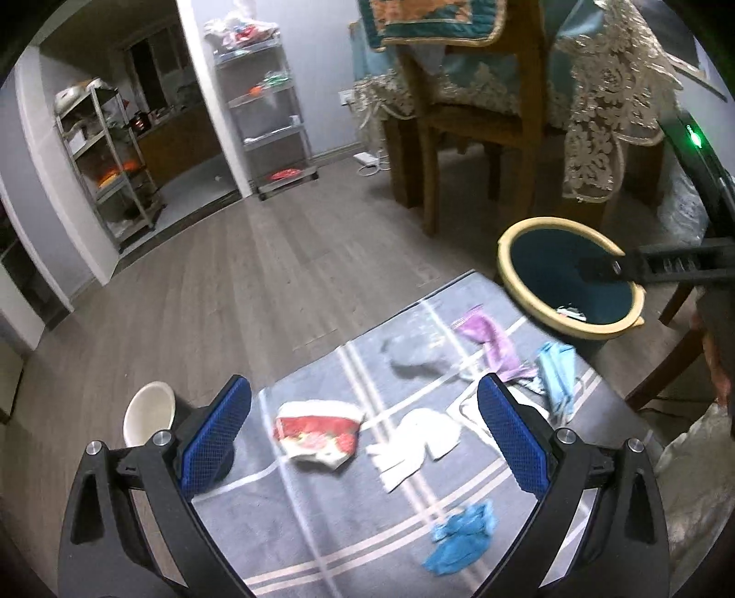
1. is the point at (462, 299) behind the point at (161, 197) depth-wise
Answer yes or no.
no
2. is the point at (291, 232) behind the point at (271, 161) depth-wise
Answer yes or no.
no
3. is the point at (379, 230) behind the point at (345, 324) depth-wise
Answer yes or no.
yes
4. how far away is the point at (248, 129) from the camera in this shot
1217 mm
